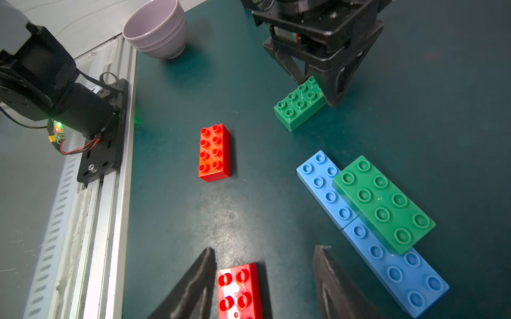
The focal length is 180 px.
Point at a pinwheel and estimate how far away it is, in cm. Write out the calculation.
Pixel: (384, 204)
Opposite edges: (352, 245), (410, 200)
Size in pixels = √((410 − 352)² + (245 − 200)²) = 73 px
Actual size ≈ 5.4 cm
Depth = focal length × actual size / size in pixels = 180 × 5.4 / 73 = 13.3 cm
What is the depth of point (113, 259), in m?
0.218
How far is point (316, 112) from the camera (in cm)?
23.1
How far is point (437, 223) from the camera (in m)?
0.155
